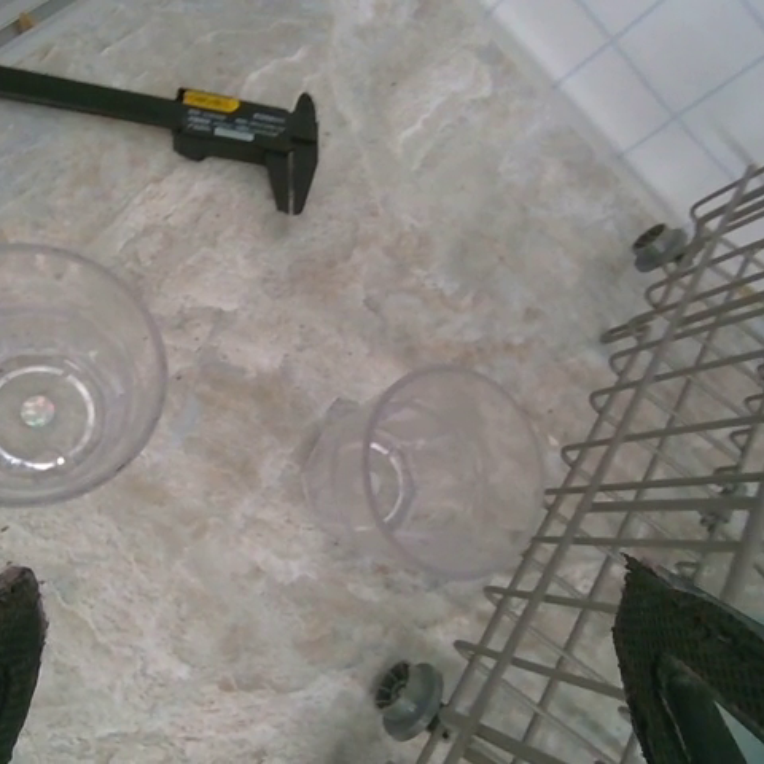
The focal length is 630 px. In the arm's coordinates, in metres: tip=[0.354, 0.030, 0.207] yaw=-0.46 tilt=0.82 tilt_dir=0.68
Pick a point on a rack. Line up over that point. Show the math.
Rack: pixel (707, 478)
Spot straight below the gripper: (146, 562)
Error right in the image ≈ 0.332 m
Error up in the image ≈ 0.045 m
Image right, in the arm's axes = (cos(yaw), sin(yaw)) = (cos(-0.46), sin(-0.46)) = (0.896, -0.444)
Image up, in the arm's axes = (-sin(yaw), cos(yaw)) = (0.444, 0.896)
Move = error right × image right + error up × image up = 0.332 × (0.896, -0.444) + 0.045 × (0.444, 0.896) = (0.317, -0.107) m
Goal = tip + move = (0.354, 0.030) + (0.317, -0.107) = (0.671, -0.077) m
Distance to move = √(0.317² + (-0.107)²) = 0.335 m
Already lined up (within 0.02 m)? 0.335 ≥ 0.02, so no
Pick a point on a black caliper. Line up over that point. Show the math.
Black caliper: pixel (134, 104)
Spot straight below the gripper: (146, 562)
Error right in the image ≈ -0.022 m
Error up in the image ≈ 0.221 m
Image right, in the arm's axes = (cos(yaw), sin(yaw)) = (cos(-0.46), sin(-0.46)) = (0.896, -0.444)
Image up, in the arm's axes = (-sin(yaw), cos(yaw)) = (0.444, 0.896)
Move = error right × image right + error up × image up = -0.022 × (0.896, -0.444) + 0.221 × (0.444, 0.896) = (0.078, 0.208) m
Goal = tip + move = (0.354, 0.030) + (0.078, 0.208) = (0.432, 0.238) m
Distance to move = √(0.078² + 0.208²) = 0.222 m
Already lined up (within 0.02 m)? 0.222 ≥ 0.02, so no
